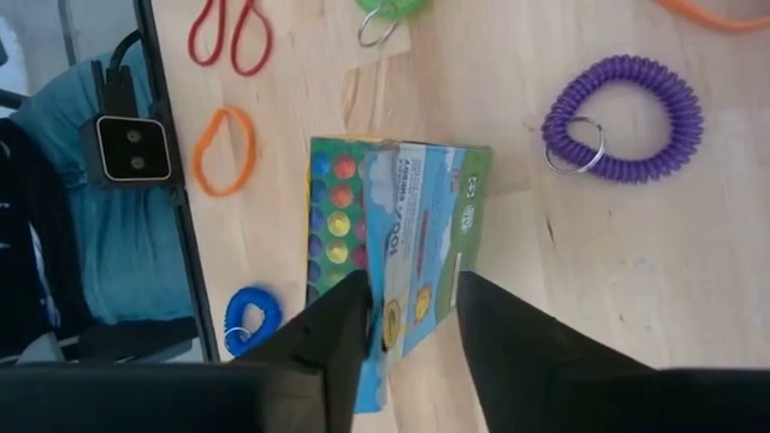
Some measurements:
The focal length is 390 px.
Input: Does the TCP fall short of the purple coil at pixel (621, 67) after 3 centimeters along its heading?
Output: Yes.
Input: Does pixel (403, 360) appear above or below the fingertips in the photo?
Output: Below.
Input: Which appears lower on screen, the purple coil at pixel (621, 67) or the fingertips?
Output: The fingertips.
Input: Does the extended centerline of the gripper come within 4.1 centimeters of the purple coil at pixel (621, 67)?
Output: No.
